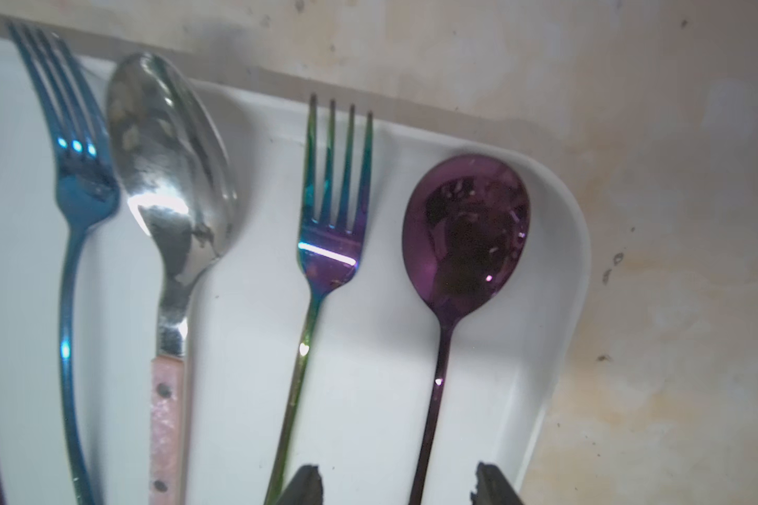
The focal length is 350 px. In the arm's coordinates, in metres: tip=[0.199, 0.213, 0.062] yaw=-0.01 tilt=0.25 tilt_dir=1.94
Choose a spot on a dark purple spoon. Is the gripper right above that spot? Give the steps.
Dark purple spoon: pixel (470, 207)
Going straight down, the gripper lands at: (416, 379)
Error right in the image ~ 0.016 m
Error up in the image ~ 0.061 m
Image right, in the arm's axes = (cos(yaw), sin(yaw)) = (cos(-0.01), sin(-0.01)) = (1.000, -0.010)
Image up, in the arm's axes = (-sin(yaw), cos(yaw)) = (0.010, 1.000)
Move = error right * image right + error up * image up = 0.016 * (1.000, -0.010) + 0.061 * (0.010, 1.000) = (0.017, 0.061) m
Target = tip + move = (0.199, 0.213) + (0.017, 0.061) = (0.216, 0.274) m
Distance to move = sqrt(0.017**2 + 0.061**2) = 0.063 m
Lined up (within 0.02 m)? 0.063 >= 0.02, so no
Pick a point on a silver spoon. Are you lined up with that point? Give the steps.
Silver spoon: pixel (171, 159)
Going straight down, the gripper lands at: (416, 379)
Error right in the image ~ -0.074 m
Error up in the image ~ 0.074 m
Image right, in the arm's axes = (cos(yaw), sin(yaw)) = (cos(-0.01), sin(-0.01)) = (1.000, -0.010)
Image up, in the arm's axes = (-sin(yaw), cos(yaw)) = (0.010, 1.000)
Move = error right * image right + error up * image up = -0.074 * (1.000, -0.010) + 0.074 * (0.010, 1.000) = (-0.073, 0.075) m
Target = tip + move = (0.199, 0.213) + (-0.073, 0.075) = (0.126, 0.288) m
Distance to move = sqrt((-0.073)**2 + 0.075**2) = 0.105 m
Lined up (within 0.02 m)? 0.105 >= 0.02, so no
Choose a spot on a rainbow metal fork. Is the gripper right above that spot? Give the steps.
Rainbow metal fork: pixel (331, 246)
Going straight down, the gripper lands at: (416, 379)
Error right in the image ~ -0.028 m
Error up in the image ~ 0.048 m
Image right, in the arm's axes = (cos(yaw), sin(yaw)) = (cos(-0.01), sin(-0.01)) = (1.000, -0.010)
Image up, in the arm's axes = (-sin(yaw), cos(yaw)) = (0.010, 1.000)
Move = error right * image right + error up * image up = -0.028 * (1.000, -0.010) + 0.048 * (0.010, 1.000) = (-0.028, 0.048) m
Target = tip + move = (0.199, 0.213) + (-0.028, 0.048) = (0.171, 0.261) m
Distance to move = sqrt((-0.028)**2 + 0.048**2) = 0.056 m
Lined up (within 0.02 m)? 0.056 >= 0.02, so no
